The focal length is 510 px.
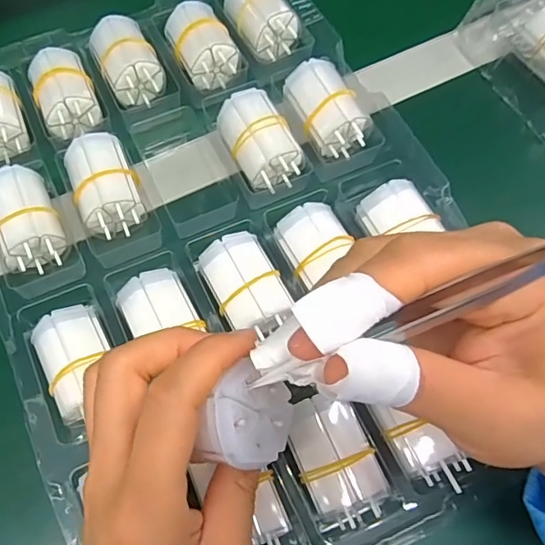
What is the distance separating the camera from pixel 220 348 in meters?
0.173

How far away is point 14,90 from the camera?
35.7 centimetres

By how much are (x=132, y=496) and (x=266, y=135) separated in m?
0.240

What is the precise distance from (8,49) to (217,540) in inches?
15.08

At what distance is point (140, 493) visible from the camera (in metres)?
0.151

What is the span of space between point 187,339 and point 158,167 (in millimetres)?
204

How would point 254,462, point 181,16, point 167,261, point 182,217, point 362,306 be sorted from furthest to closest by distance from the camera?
point 181,16 > point 182,217 > point 167,261 > point 254,462 > point 362,306

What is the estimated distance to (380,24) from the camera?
1.960 metres

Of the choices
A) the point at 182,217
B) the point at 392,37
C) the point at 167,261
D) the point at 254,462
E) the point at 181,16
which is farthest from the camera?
the point at 392,37

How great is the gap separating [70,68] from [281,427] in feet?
0.962

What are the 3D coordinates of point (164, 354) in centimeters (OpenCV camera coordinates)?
(-4.1, 3.1, 18.5)

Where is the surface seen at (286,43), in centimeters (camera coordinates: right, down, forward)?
(0.8, -17.2, 40.1)

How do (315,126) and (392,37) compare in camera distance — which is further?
(392,37)

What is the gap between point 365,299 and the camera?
0.146 meters

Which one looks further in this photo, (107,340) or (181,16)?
(181,16)

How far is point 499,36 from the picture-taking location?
410 millimetres

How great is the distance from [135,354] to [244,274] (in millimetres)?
115

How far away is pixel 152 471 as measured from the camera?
0.500 feet

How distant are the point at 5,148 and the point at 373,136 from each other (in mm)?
253

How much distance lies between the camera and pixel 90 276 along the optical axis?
31.5 cm

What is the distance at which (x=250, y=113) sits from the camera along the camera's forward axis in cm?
33.5

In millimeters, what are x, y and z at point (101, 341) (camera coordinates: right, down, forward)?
(-96, 39, 271)

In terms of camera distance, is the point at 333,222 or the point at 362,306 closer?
the point at 362,306
